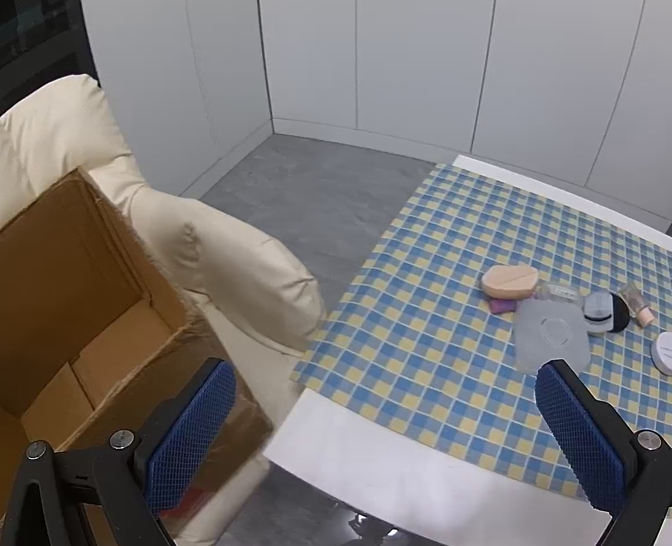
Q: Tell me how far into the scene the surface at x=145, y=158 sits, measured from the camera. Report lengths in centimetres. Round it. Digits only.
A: 100
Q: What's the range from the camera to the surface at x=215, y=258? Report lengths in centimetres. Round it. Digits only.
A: 38
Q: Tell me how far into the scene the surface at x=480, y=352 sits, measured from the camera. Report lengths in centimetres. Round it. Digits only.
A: 34
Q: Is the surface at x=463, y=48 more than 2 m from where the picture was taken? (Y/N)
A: N
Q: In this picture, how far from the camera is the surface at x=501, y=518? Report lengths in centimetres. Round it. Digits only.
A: 23
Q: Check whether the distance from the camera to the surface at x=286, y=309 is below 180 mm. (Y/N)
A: N
